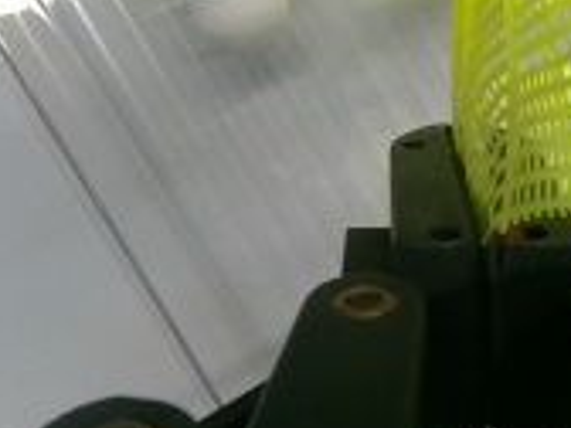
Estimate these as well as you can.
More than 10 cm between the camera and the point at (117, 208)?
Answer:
yes
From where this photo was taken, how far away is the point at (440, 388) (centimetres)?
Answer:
8.7 cm
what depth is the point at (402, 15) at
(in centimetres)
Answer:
26.7 cm
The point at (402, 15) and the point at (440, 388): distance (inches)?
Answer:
8.1 in
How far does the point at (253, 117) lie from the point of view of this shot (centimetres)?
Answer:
25.5 cm
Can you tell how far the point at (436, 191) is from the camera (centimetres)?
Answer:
9.9 cm
